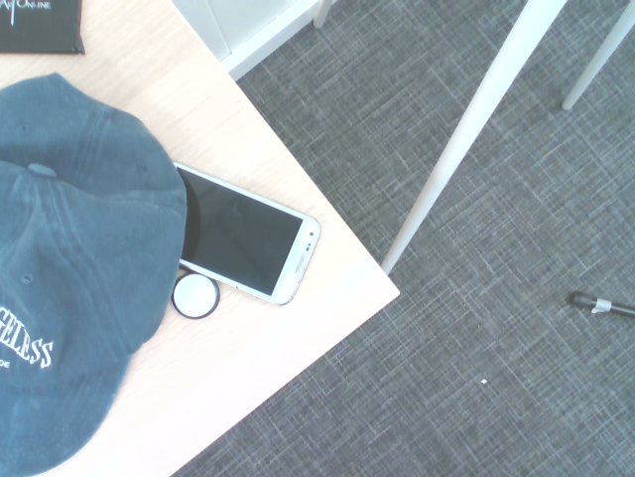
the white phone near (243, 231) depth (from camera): 53.5 cm
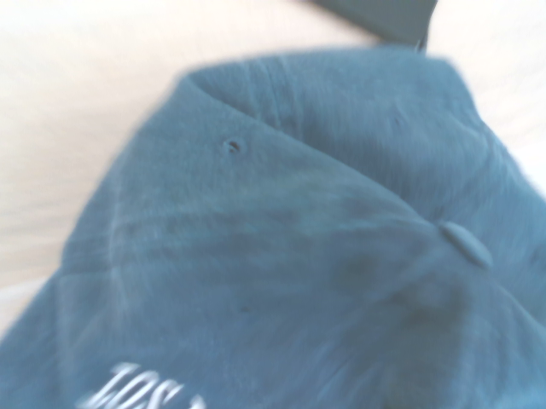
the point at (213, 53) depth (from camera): 25.5 cm
